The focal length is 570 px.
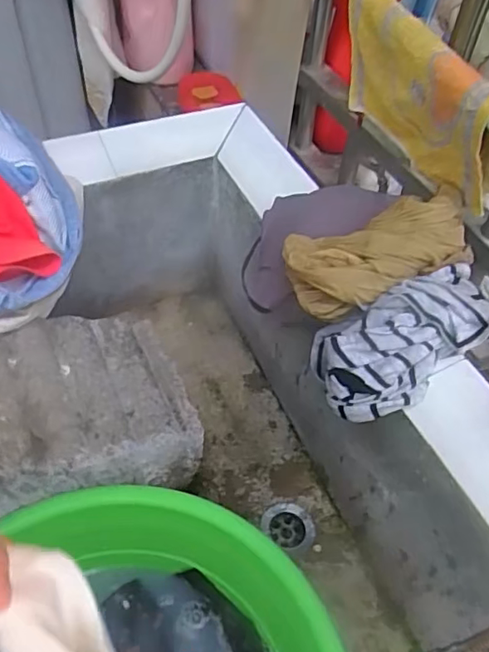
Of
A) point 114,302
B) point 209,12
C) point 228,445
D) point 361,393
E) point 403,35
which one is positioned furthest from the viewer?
point 209,12

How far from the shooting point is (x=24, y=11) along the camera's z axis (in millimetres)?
1004

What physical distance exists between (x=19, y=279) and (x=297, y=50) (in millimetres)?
710

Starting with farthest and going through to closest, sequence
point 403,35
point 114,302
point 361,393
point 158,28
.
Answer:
point 158,28, point 114,302, point 403,35, point 361,393

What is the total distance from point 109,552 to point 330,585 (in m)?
0.24

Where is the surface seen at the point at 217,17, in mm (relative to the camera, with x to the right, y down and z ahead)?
(-47, -524, 986)

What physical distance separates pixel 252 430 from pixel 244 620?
9.71 inches

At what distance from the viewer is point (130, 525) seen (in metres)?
0.53

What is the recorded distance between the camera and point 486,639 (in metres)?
0.34

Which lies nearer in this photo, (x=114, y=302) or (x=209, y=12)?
(x=114, y=302)

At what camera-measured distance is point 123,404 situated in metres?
0.58

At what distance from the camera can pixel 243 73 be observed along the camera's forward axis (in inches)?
44.52

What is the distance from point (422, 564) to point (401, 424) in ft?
0.48

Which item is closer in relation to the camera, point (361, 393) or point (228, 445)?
point (361, 393)

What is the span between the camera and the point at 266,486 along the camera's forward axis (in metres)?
0.68

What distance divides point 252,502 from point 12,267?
37.4 centimetres

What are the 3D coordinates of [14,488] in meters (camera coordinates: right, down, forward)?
(-0.199, 0.141, 0.486)

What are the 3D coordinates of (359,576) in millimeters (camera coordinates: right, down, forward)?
(126, 276, 621)

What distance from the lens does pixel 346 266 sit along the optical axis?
49.1 centimetres

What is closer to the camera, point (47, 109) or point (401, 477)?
point (401, 477)

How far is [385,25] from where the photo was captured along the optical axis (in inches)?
20.78

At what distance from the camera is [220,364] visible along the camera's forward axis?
78.5 centimetres

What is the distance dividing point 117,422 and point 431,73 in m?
0.42
